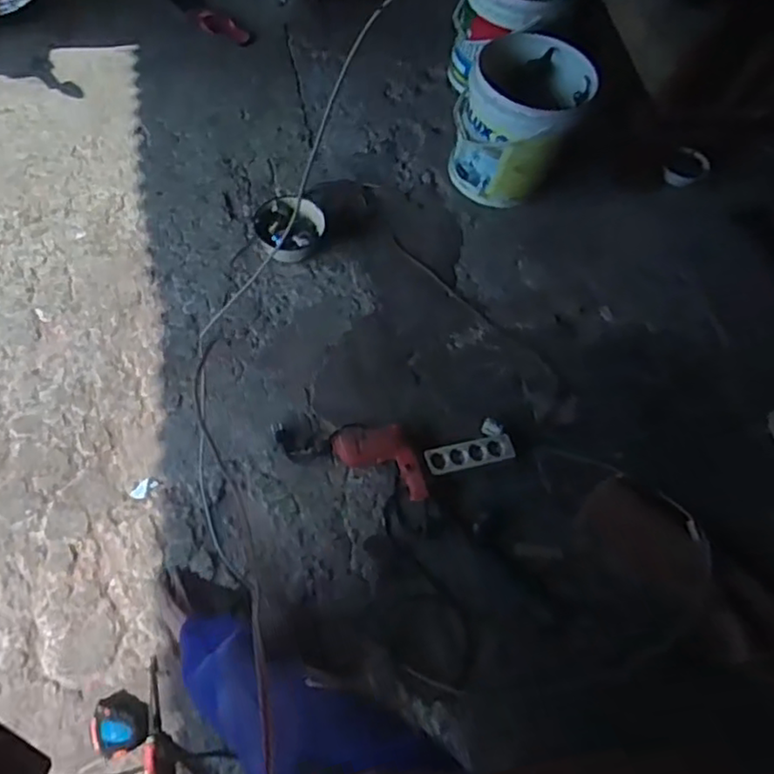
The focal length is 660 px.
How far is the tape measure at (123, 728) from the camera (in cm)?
116.7
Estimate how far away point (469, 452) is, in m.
1.44
